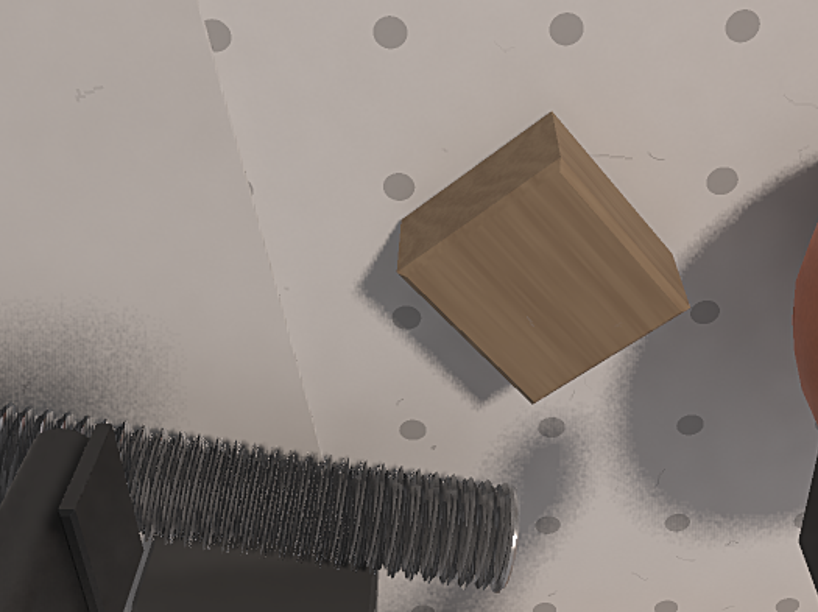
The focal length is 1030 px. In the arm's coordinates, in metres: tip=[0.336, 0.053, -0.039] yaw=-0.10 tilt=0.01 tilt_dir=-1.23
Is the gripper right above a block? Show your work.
Block: at (539, 262)
Spot straight below the gripper: (466, 295)
Gap right in the image: about 0.011 m
Gap up in the image: about 0.006 m
Image right, in the arm's axes = (cos(yaw), sin(yaw)) = (cos(-0.10), sin(-0.10)) = (0.995, -0.100)
Image up, in the arm's axes = (-sin(yaw), cos(yaw)) = (0.100, 0.995)
Move = gap right * image right + gap up * image up = 0.011 * (0.995, -0.100) + 0.006 * (0.100, 0.995) = (0.012, 0.005) m
Target = tip + move = (0.336, 0.053) + (0.012, 0.005) = (0.348, 0.058) m
Length of the move = sqrt(0.012^2 + 0.005^2) = 0.013 m
Lined up (within 0.02 m)? 0.013 < 0.02, so yes
